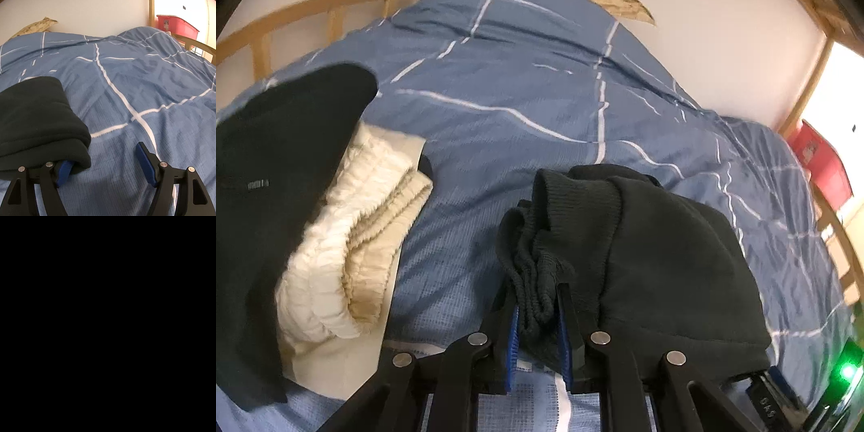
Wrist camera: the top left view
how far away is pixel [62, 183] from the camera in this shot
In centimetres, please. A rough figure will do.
6
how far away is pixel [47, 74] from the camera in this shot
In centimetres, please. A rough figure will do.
28
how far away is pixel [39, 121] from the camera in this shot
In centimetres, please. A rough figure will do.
9
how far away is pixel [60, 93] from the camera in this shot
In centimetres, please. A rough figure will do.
15
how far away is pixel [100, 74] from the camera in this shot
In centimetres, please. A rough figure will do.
28
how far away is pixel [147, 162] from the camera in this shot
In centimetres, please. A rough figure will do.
8
